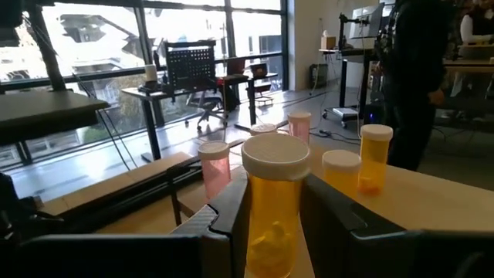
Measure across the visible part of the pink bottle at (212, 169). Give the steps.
Physical size ≈ 2.3 cm
Edges: (203, 171), (229, 166)
Size in pixels = √((229 − 203)² + (171 − 166)²) = 26 px
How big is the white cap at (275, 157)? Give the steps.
Physical size ≈ 2.4 cm
Edges: (242, 157), (309, 157)
Size in pixels = 309 − 242 = 67 px
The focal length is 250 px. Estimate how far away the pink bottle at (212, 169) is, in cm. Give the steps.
Depth = focal length × physical size / size in pixels = 250 × 2.3 / 26 = 22.1 cm
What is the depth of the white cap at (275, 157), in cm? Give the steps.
Depth = focal length × physical size / size in pixels = 250 × 2.4 / 67 = 9.0 cm
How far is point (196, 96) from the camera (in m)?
3.546
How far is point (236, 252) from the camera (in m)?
0.066
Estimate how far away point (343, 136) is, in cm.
292.4
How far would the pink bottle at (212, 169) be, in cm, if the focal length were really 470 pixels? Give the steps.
Depth = focal length × physical size / size in pixels = 470 × 2.3 / 26 = 41.6 cm
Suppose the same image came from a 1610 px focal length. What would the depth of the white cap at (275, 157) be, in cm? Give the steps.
Depth = focal length × physical size / size in pixels = 1610 × 2.4 / 67 = 57.7 cm
